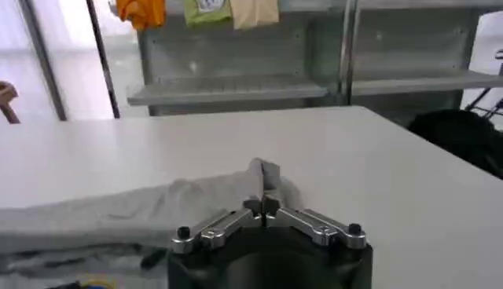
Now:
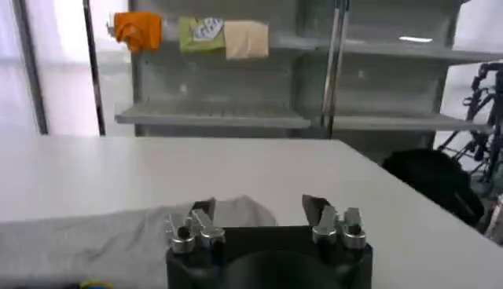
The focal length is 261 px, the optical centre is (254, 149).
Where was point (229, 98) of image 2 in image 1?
[240, 71]
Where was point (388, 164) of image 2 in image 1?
[411, 127]
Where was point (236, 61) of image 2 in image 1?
[245, 31]
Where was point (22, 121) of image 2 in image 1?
[42, 111]
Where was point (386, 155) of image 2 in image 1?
[410, 117]
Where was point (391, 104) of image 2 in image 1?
[413, 64]
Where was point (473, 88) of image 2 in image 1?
out of view
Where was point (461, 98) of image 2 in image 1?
[494, 51]
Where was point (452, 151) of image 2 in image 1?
[482, 111]
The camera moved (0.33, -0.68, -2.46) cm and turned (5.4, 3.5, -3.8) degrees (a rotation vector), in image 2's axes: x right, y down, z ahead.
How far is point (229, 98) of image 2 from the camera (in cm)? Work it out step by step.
Match in image 1: (240, 71)
Lens distortion: small
Without the rotation = (240, 71) rotated by (-5.4, -3.5, 3.8) degrees = (229, 96)
Parallax in y = 96 − 98 = -2 px, too small to triangulate
Depth by eye ≈ 155.2 cm
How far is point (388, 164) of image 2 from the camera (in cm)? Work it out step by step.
Match in image 1: (411, 127)
Lens distortion: small
Without the rotation = (411, 127) rotated by (-5.4, -3.5, 3.8) degrees = (390, 162)
Parallax in x = 390 − 388 = 2 px, too small to triangulate
Depth by eye ≈ 156.7 cm
